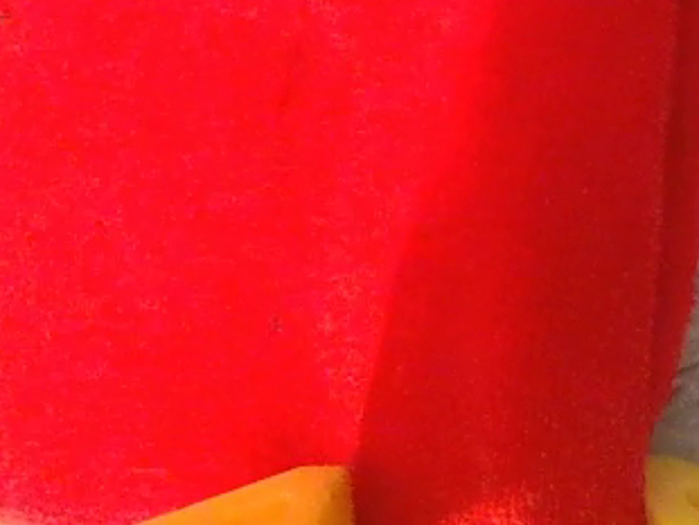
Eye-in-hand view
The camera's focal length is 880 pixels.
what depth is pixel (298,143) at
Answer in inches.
Around 4.0 in.

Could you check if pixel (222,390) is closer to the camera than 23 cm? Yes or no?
yes

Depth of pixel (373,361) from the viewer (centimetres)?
9.9 cm from the camera.

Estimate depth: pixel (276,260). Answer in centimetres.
Roughly 10.5 cm from the viewpoint.

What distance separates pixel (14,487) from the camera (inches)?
About 5.0 in from the camera.

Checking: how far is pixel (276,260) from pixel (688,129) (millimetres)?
I get 49 mm.

